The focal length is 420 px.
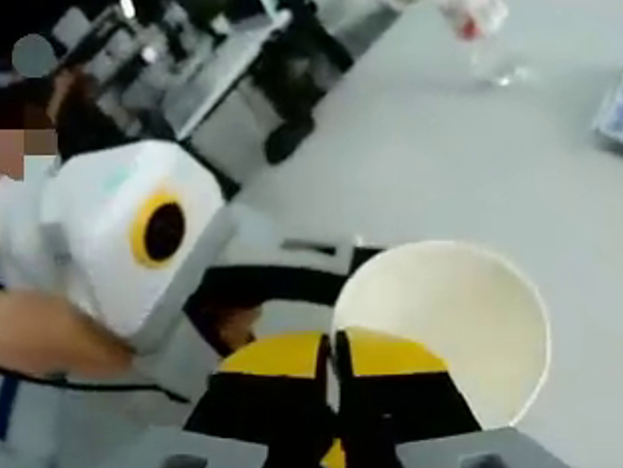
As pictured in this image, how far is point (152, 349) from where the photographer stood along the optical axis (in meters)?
0.159

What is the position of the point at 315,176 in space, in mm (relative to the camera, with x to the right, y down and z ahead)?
(5, -74, 540)

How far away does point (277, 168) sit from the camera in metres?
0.634

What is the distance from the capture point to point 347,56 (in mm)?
785

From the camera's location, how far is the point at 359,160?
491 mm

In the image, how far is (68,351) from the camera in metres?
0.189

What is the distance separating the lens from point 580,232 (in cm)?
24.3

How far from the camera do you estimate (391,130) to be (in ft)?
1.579

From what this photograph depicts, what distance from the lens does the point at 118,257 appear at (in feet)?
0.435

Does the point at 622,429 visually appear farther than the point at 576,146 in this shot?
No

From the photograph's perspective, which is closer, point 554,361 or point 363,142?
point 554,361

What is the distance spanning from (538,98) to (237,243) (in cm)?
30.5

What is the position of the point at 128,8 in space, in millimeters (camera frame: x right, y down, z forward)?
(-1972, -2251, 3662)

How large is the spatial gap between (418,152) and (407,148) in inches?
0.92

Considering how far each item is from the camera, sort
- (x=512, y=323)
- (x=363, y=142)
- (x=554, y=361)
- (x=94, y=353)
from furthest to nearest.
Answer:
1. (x=363, y=142)
2. (x=554, y=361)
3. (x=94, y=353)
4. (x=512, y=323)

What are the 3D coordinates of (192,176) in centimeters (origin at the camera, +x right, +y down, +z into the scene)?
(-4.5, -2.0, 15.2)

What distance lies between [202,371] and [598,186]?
0.270m

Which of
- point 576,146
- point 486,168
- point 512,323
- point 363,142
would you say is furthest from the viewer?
point 363,142

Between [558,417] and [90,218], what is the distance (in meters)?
0.242

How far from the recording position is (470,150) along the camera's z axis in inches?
14.33

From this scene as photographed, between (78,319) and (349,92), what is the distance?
0.543 meters

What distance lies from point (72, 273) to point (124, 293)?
2.6cm
